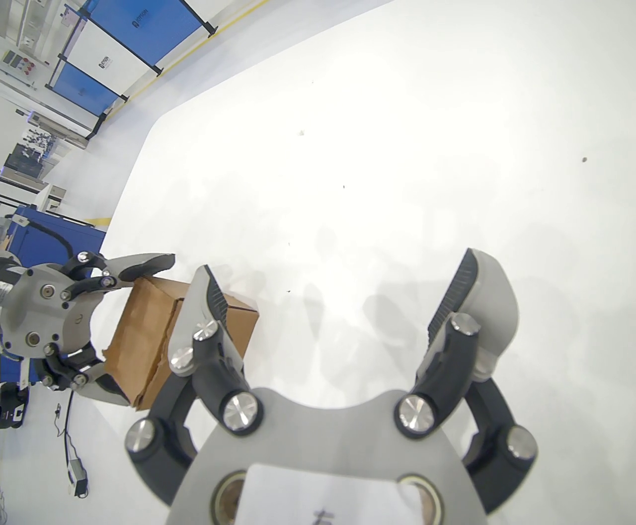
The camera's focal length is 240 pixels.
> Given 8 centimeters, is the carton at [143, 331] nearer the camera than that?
no
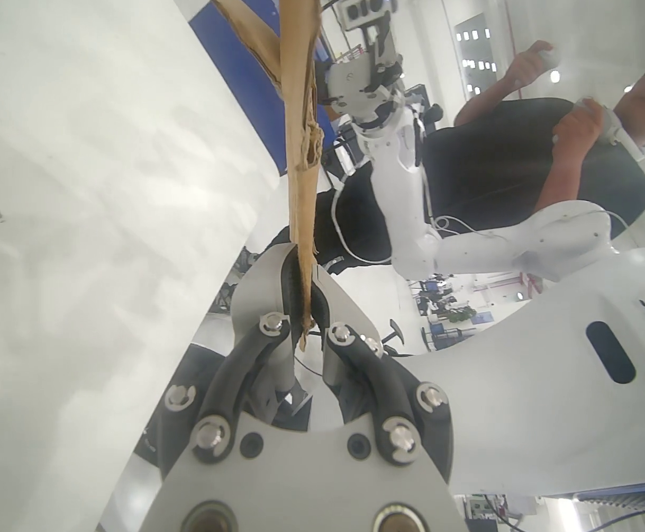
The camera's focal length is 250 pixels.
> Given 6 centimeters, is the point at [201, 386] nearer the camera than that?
no
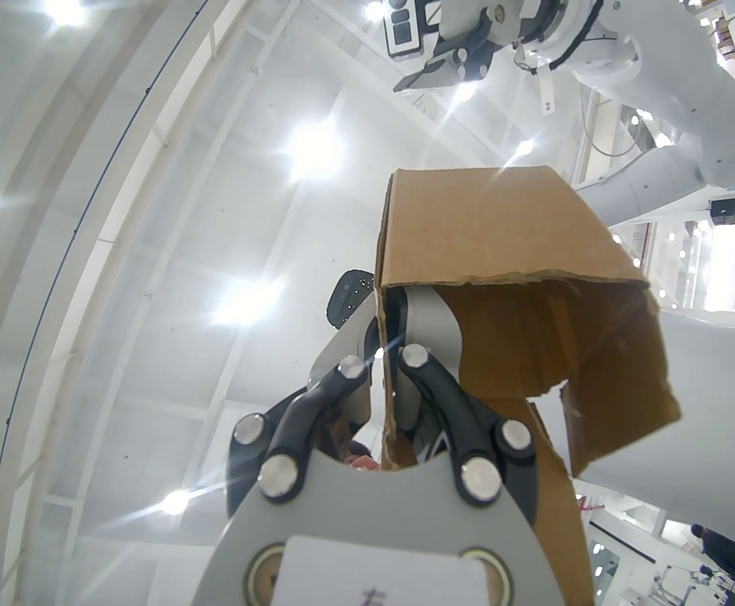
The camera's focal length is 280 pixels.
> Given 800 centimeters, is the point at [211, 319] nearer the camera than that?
yes
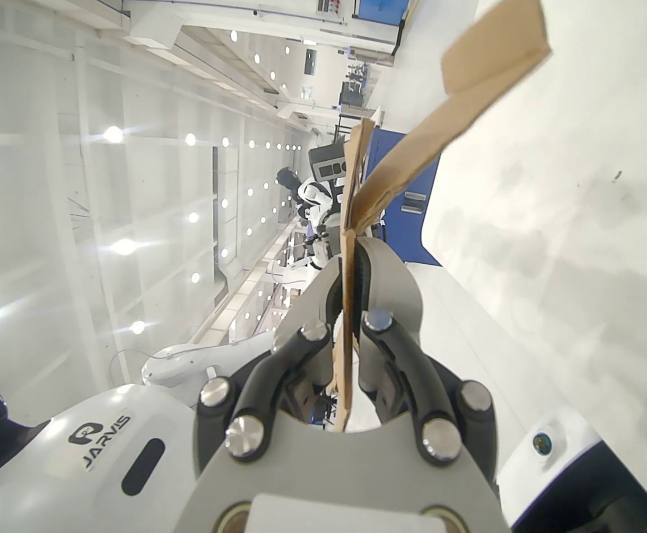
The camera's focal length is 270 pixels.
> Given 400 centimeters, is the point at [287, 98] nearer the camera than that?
no
